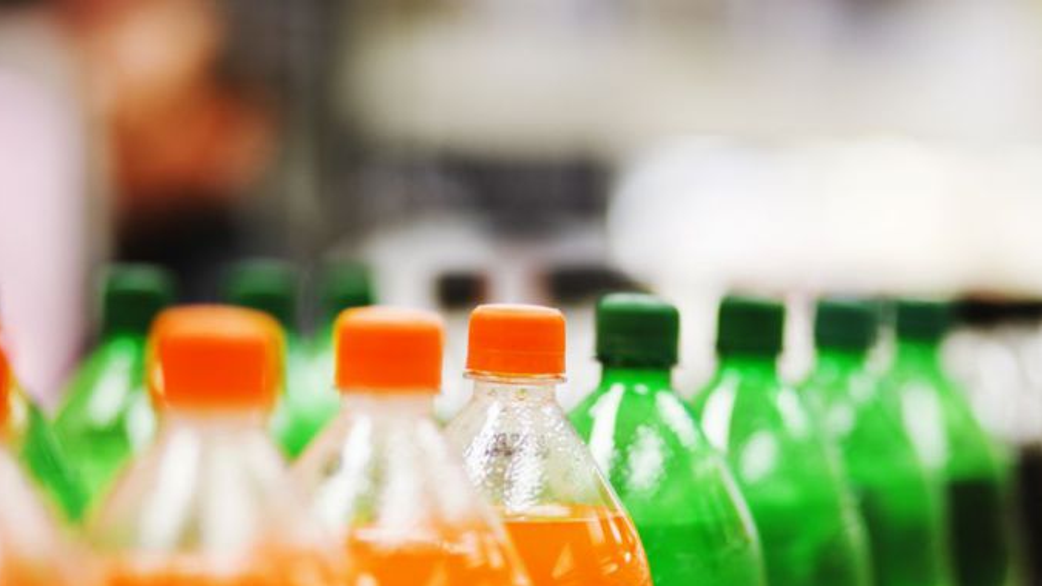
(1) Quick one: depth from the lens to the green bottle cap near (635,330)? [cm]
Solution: 77.6 cm
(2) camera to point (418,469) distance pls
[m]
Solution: 0.643 m
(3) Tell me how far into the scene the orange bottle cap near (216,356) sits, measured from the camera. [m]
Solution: 0.572 m
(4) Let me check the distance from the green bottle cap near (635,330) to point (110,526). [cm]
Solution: 24.3 cm
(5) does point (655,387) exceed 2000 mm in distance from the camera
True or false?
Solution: false
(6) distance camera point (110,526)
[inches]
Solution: 23.0 in
